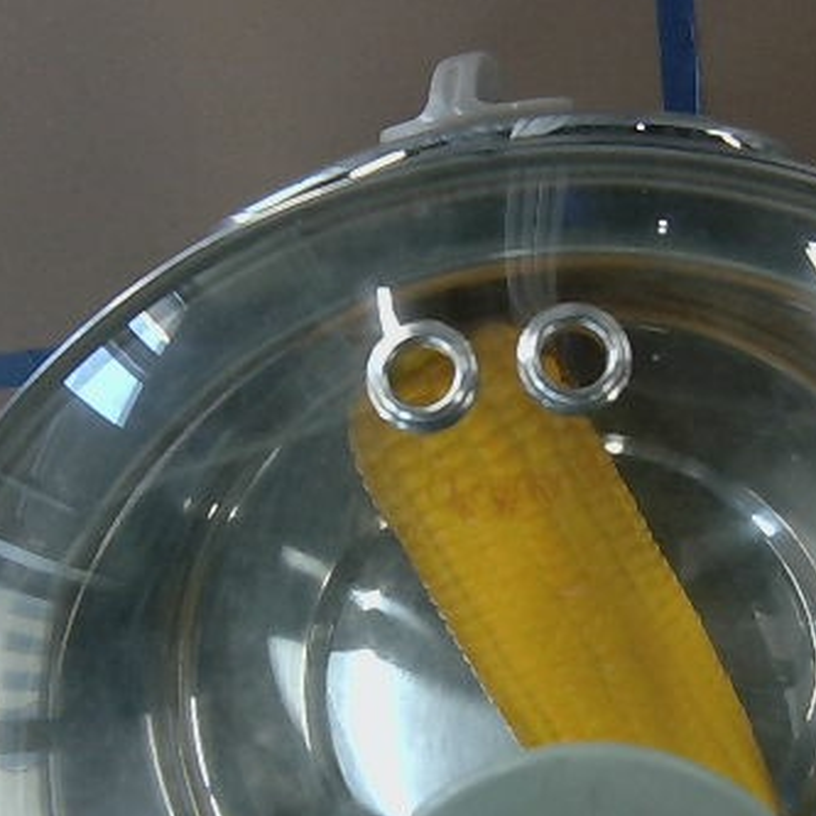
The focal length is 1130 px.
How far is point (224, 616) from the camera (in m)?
0.26
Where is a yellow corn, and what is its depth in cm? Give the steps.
Position in the image: (515, 520)
Edges: (468, 661), (658, 549)
Size in pixels = sqrt((658 - 468)^2 + (661 - 549)^2) = 221 px
Real size: about 4.6 cm
Depth = focal length * real size / size in pixels = 1130 * 4.6 / 221 = 23.5 cm
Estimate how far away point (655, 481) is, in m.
0.28
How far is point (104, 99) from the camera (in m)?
0.31
